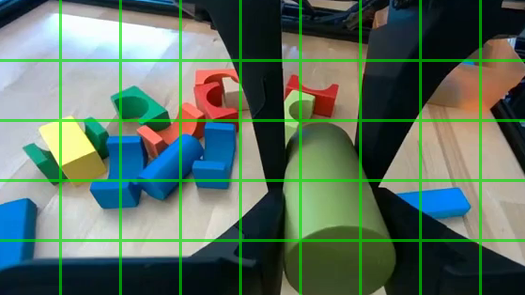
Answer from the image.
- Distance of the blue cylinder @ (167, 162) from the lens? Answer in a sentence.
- It's about 0.270 metres away.
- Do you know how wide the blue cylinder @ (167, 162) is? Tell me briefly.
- Looks like 0.030 metres.
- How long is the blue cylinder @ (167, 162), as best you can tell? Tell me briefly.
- 0.064 metres.
